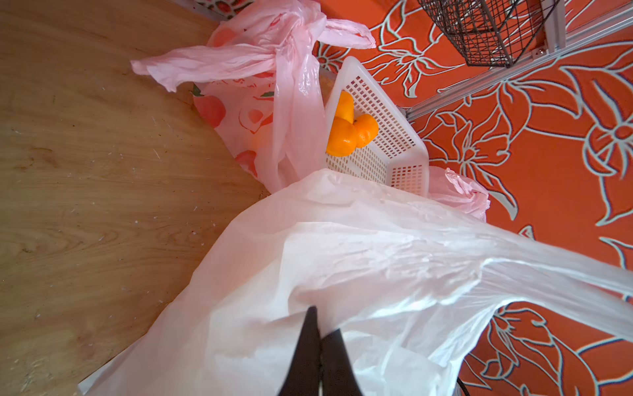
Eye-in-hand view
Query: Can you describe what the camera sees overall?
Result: A large, thin white plastic sheet or bag stretches across the lower part of the view, with dark gripper fingers at the bottom edge. Behind it are a pink plastic bag, a white perforated basket holding something orange, and a black wire basket. The scene has a wood-look surface on the left and a red-orange floral surface on the right.
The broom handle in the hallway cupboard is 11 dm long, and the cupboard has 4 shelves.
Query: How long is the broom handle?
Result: 11 dm
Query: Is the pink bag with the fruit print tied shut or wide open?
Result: Tied shut
Query: Distance from the point at (285, 51) to pixel (276, 63), in inches? Return JSON.
Result: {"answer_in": 0.6}
Query: Please tell me the depth of pixel (474, 129) as seen from the camera. Answer in inches. Return JSON.
Result: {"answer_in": 28.2}
Query: Identify whichever of the point at (285, 51) and pixel (215, 184) lies farther from the camera. Return JSON.
Result: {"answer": "pixel (215, 184)"}
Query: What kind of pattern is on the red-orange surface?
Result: Pale outlined flowers
Query: How far apart, point to point, are pixel (94, 373) and pixel (536, 81), in inches? Return JSON.
Result: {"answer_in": 40.1}
